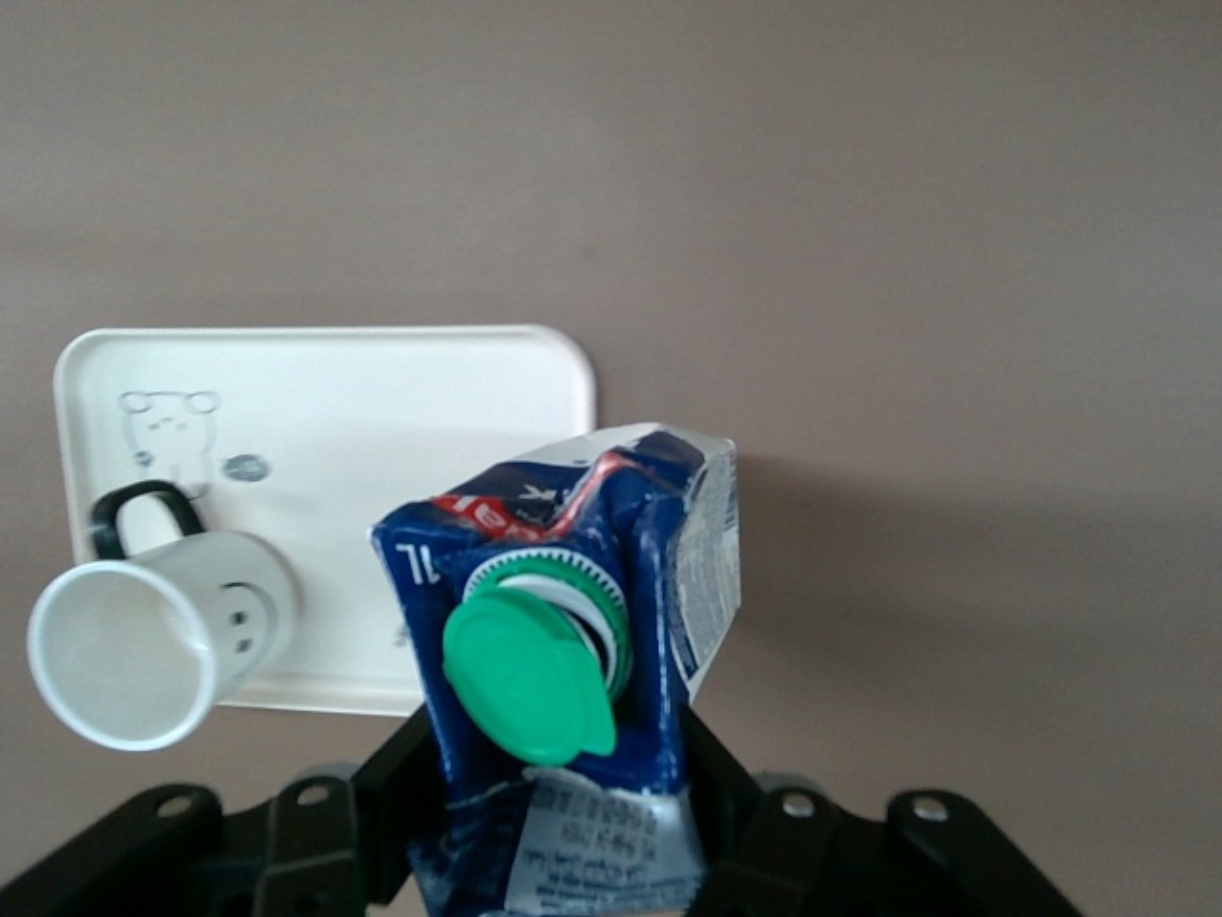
(1) Report the vector from the camera to the cup as three numbers in cm, with axes x right, y down, z forward.
Solution: (-26.6, 10.0, 40.8)
